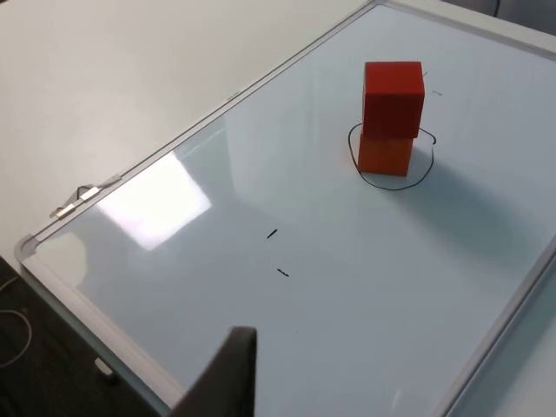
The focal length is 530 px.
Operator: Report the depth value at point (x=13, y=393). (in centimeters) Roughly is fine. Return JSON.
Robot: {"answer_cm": 127}
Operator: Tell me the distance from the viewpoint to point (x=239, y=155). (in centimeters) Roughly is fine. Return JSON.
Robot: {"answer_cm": 57}
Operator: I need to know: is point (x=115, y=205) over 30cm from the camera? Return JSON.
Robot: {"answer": true}
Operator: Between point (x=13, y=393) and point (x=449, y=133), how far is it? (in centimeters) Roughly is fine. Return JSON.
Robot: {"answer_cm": 118}
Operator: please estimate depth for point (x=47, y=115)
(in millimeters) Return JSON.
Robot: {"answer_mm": 647}
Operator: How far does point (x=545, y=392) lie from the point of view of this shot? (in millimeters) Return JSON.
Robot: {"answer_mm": 381}
